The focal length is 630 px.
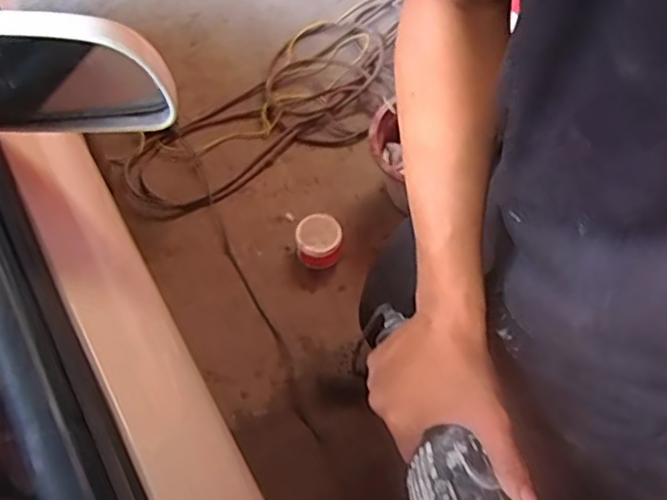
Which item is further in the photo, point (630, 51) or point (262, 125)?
point (262, 125)

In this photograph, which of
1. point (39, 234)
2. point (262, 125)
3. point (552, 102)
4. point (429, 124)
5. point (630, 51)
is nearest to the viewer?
point (630, 51)

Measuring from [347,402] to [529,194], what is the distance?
38.54 inches

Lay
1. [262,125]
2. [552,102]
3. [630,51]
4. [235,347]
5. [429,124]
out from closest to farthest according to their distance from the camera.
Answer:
[630,51] < [552,102] < [429,124] < [235,347] < [262,125]

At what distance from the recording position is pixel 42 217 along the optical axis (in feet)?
2.003

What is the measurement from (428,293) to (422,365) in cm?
5.3

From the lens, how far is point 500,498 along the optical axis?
0.420m

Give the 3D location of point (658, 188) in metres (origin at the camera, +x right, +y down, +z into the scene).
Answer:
(0.142, -0.027, 0.279)

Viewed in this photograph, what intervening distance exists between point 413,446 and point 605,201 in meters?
0.232

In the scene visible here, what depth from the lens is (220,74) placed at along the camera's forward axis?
174.7cm

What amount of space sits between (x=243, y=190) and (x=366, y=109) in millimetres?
396

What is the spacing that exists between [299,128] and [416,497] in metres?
1.278

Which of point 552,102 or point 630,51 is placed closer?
point 630,51

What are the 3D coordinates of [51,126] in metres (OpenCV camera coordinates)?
(-0.272, -0.119, 0.596)

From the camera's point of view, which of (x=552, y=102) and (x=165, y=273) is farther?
(x=165, y=273)

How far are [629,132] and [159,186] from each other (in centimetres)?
139.9

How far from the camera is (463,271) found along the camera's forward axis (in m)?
0.448

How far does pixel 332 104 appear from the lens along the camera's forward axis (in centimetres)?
163.1

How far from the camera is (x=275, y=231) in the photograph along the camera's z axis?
1.484 m

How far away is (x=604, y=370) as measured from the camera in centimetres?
40.5

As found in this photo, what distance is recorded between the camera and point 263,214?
1499mm

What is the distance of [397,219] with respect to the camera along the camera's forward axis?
1519 millimetres

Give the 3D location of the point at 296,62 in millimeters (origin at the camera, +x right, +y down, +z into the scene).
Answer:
(-104, -514, 1710)
